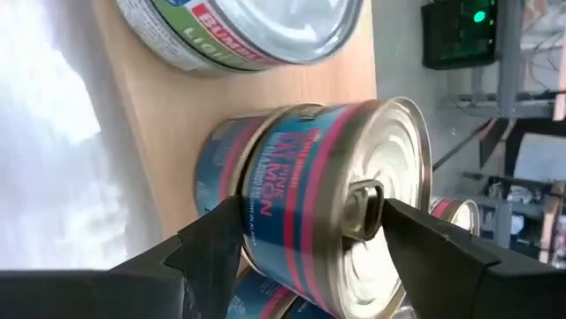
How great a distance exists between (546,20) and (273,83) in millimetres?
2719

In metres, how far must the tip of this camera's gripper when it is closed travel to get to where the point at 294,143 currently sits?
0.03

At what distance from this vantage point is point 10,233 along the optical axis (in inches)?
5.00

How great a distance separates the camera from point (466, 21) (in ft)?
6.28

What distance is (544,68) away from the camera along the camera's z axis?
6.968 ft

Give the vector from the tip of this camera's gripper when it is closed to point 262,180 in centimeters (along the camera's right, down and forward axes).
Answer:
(-2.1, -1.0, 1.1)

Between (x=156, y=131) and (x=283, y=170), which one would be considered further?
(x=156, y=131)

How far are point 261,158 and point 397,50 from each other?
1.94 m

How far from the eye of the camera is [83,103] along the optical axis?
0.14 meters

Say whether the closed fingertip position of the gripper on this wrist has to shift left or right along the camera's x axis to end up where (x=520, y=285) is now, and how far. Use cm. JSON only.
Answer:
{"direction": "right", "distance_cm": 3.1}

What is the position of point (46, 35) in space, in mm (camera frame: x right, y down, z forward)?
(-108, -56, 127)

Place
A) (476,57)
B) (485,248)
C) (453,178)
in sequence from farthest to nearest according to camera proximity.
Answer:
(453,178) > (476,57) > (485,248)

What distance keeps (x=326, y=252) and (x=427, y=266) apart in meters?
0.03

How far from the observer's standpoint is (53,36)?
12.9 cm

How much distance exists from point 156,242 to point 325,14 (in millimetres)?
155

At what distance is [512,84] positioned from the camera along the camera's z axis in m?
2.00

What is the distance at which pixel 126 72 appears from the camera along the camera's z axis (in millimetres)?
150

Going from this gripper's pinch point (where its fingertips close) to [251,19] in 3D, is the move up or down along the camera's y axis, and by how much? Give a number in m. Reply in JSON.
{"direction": "up", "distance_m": 0.071}

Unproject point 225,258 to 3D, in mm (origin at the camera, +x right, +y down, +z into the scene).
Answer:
(-18, 29, 84)

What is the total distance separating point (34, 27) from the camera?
0.409ft

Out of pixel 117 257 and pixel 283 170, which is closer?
pixel 283 170

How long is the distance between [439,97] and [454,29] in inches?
20.46

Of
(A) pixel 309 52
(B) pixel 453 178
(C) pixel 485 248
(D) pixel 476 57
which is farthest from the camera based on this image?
(B) pixel 453 178

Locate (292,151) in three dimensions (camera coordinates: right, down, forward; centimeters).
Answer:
(0.2, -0.3, 11.7)

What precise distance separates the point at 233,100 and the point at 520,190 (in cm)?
336.6

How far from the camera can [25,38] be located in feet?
0.40

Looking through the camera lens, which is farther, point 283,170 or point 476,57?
point 476,57
